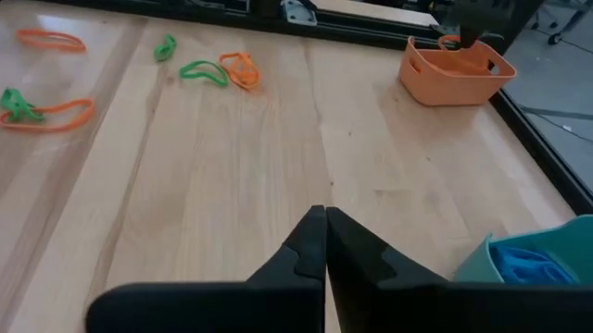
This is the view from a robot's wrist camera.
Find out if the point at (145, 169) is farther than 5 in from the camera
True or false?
True
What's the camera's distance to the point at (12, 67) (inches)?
13.0 in
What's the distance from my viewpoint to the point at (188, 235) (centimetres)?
24.9 cm
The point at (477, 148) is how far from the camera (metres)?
0.399 m
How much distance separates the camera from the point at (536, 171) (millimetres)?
392 mm
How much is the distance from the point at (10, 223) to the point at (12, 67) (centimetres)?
20.8 cm
